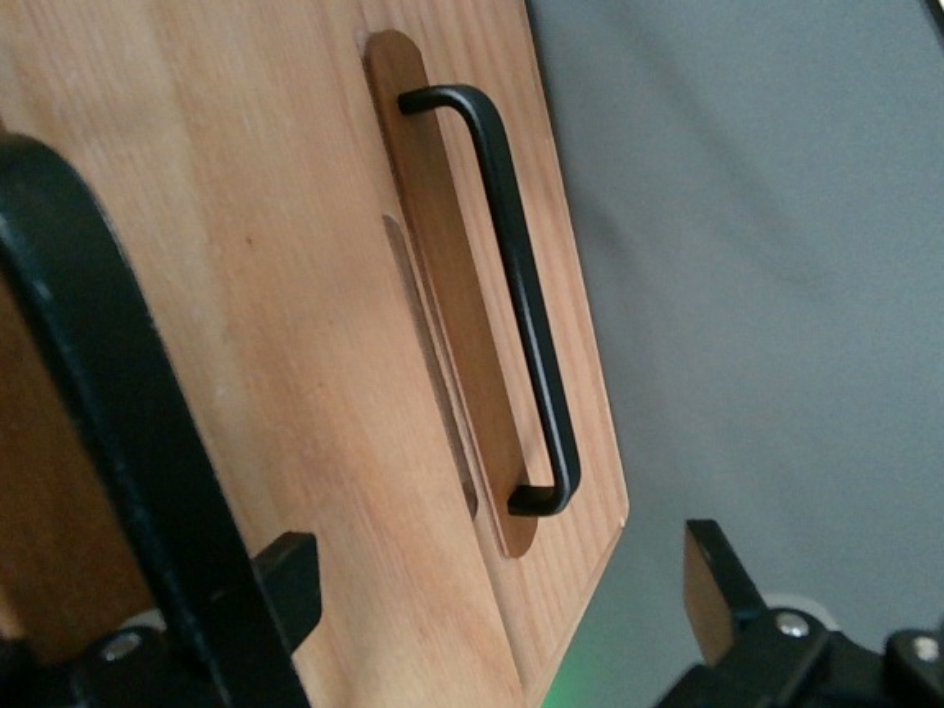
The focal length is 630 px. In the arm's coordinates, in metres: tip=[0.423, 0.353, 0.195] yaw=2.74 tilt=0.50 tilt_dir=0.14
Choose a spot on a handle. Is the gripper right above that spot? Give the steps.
Handle: at (530, 502)
Going straight down, the gripper lands at: (684, 278)
Offset right in the image ≈ -0.028 m
Offset up in the image ≈ -0.054 m
Image right, in the arm's axes = (cos(yaw), sin(yaw)) = (cos(2.74), sin(2.74)) = (-0.920, 0.391)
Image up, in the arm's axes = (-sin(yaw), cos(yaw)) = (-0.391, -0.920)
Move = offset right × image right + offset up × image up = -0.028 × (-0.920, 0.391) + (-0.054) × (-0.391, -0.920) = (0.047, 0.039) m
New position = tip + move = (0.423, 0.353) + (0.047, 0.039) = (0.470, 0.392) m
Distance to move = √(0.047² + 0.039²) = 0.061 m
Lined up (within 0.02 m)? 0.061 ≥ 0.02, so no
